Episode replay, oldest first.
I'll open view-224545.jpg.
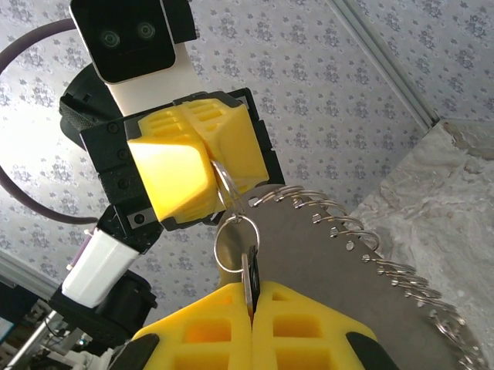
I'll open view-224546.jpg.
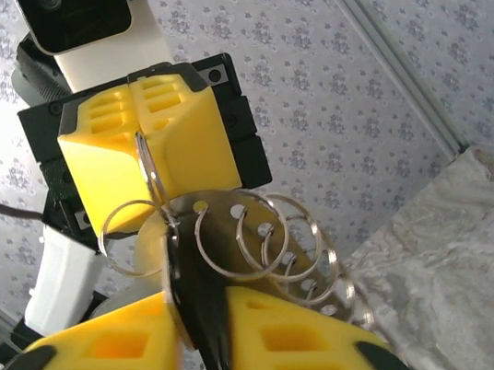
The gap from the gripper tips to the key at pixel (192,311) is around 0.5 inches.
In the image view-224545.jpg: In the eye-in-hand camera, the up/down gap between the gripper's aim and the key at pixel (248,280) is 0.5 inches up.
